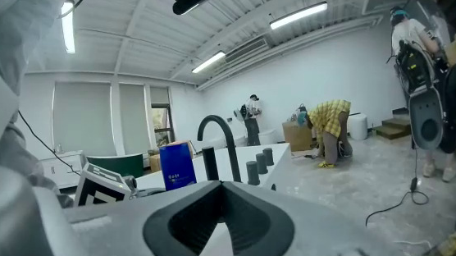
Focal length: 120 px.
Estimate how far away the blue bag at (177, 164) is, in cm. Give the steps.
Real size ~ 5.6 cm
Edges: (160, 167), (192, 163)
Size in pixels = sqrt((192 - 160)**2 + (167 - 163)**2) = 32 px
Distance = focal length * real size / size in pixels = 120 * 5.6 / 32 = 21.0 cm
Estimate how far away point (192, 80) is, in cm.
448.2
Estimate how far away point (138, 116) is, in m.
3.25
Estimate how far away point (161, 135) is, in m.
3.89
